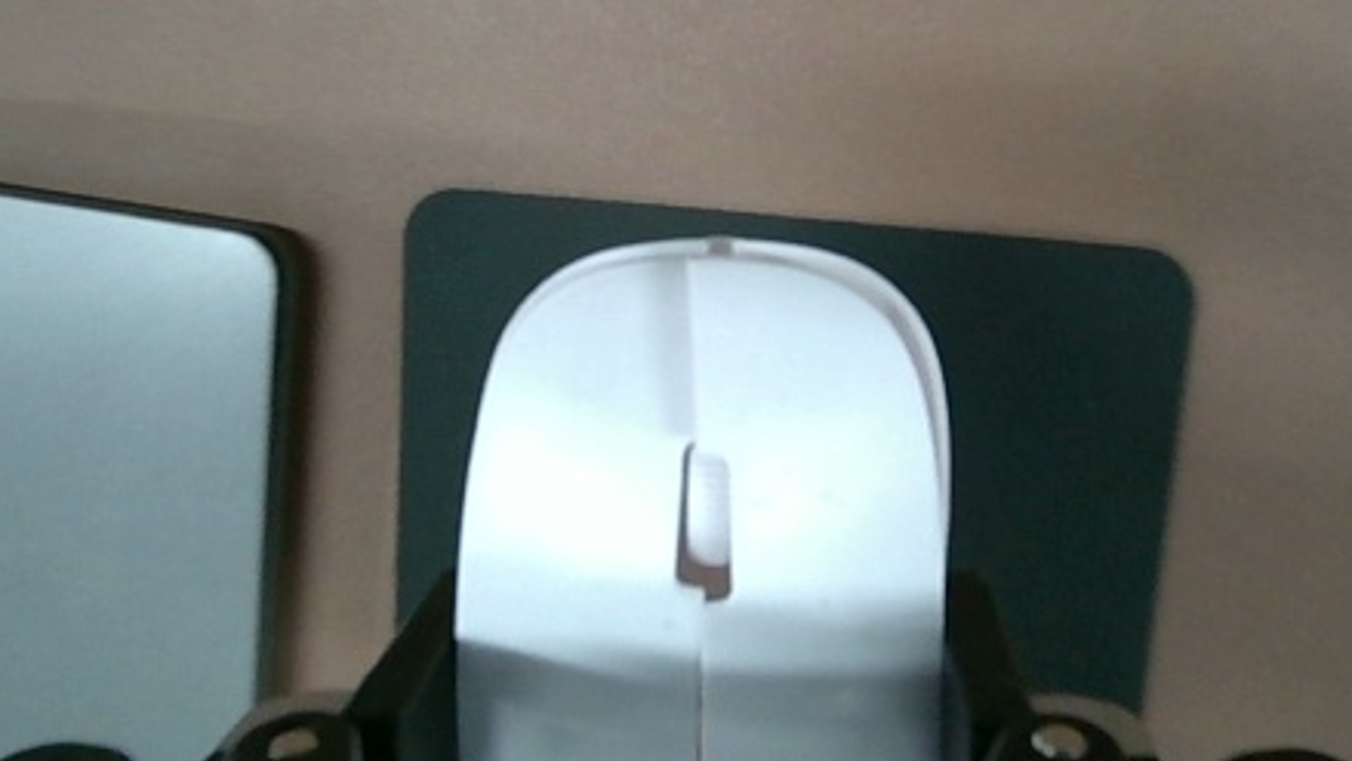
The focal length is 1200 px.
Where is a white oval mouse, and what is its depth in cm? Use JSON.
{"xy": [706, 485], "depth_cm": 13.9}
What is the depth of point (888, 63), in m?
0.238
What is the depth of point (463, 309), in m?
0.251
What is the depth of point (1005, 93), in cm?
23.6
